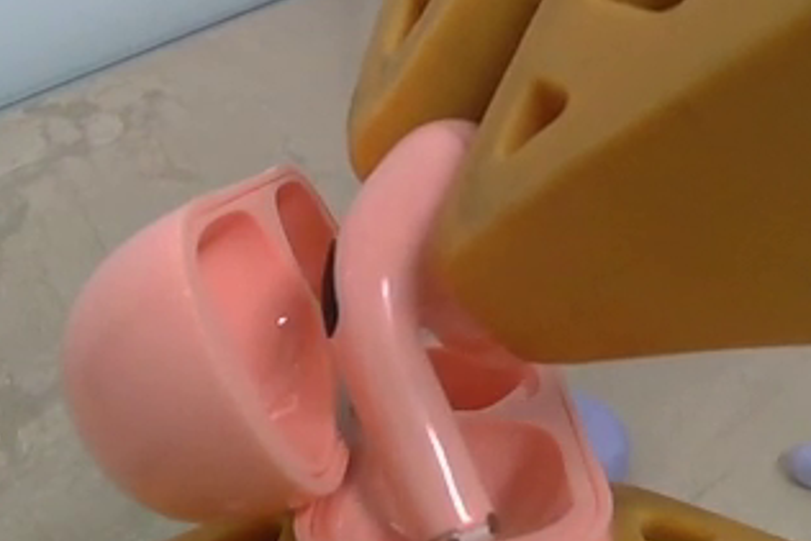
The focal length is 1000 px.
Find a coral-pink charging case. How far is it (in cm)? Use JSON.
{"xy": [198, 355], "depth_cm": 5.7}
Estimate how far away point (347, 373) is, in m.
0.071
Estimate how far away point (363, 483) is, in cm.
6.8
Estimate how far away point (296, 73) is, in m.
0.674
